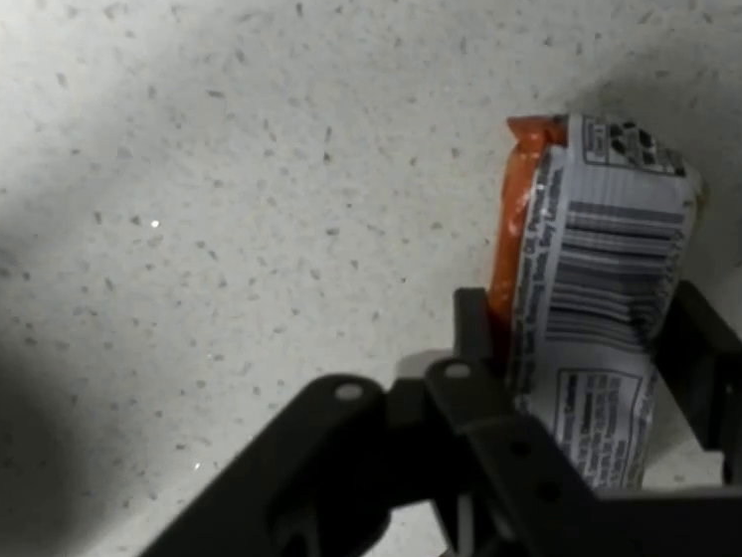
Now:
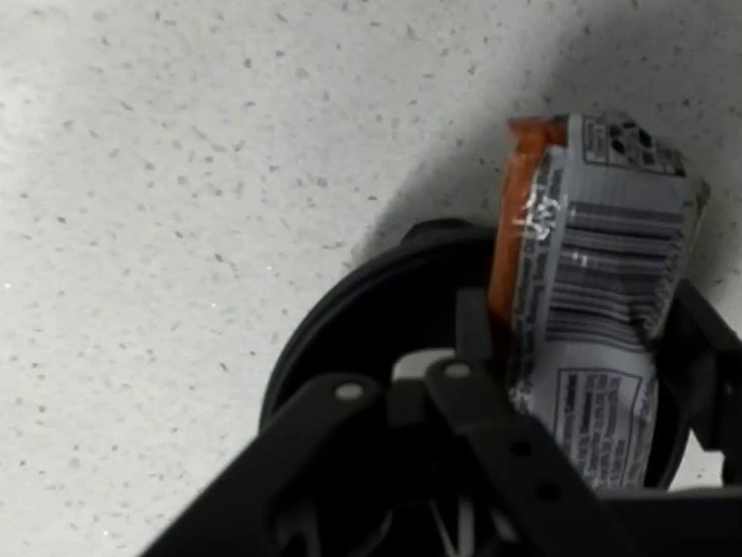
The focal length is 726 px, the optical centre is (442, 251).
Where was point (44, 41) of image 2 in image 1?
out of view
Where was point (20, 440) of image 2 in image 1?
out of view
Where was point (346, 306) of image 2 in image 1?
moved
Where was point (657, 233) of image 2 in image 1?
moved
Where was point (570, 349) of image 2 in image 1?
moved
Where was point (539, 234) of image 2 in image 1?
moved
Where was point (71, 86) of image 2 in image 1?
out of view
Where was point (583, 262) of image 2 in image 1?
moved
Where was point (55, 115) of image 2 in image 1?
out of view
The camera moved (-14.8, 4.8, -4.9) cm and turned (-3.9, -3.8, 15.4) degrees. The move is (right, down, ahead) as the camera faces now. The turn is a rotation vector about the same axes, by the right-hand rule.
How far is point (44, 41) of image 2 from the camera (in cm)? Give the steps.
Same point in image 1: out of view, so can't triangulate
Estimated depth: about 20.1 cm
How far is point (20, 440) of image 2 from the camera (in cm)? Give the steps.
Same point in image 1: out of view, so can't triangulate
Estimated depth: about 24.5 cm
